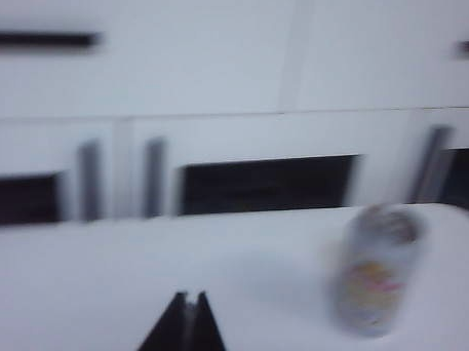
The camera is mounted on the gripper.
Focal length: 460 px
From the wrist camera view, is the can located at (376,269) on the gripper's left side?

no

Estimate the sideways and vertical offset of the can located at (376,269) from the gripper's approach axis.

Right 12.9 cm, down 23.0 cm.

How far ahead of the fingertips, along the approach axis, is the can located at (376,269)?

Approximately 23.0 cm.

